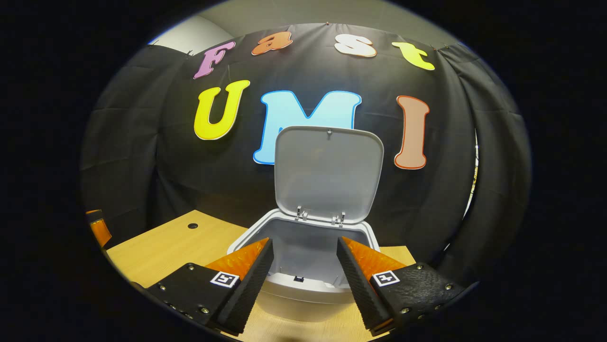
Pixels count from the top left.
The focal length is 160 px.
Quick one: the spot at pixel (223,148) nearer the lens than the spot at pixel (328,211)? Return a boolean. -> false
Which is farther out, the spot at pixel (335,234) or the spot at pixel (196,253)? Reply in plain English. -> It would be the spot at pixel (196,253).
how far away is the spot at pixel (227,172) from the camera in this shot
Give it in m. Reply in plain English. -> Approximately 0.582 m.
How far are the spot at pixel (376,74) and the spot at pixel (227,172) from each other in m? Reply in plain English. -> Straight line: 0.759 m.
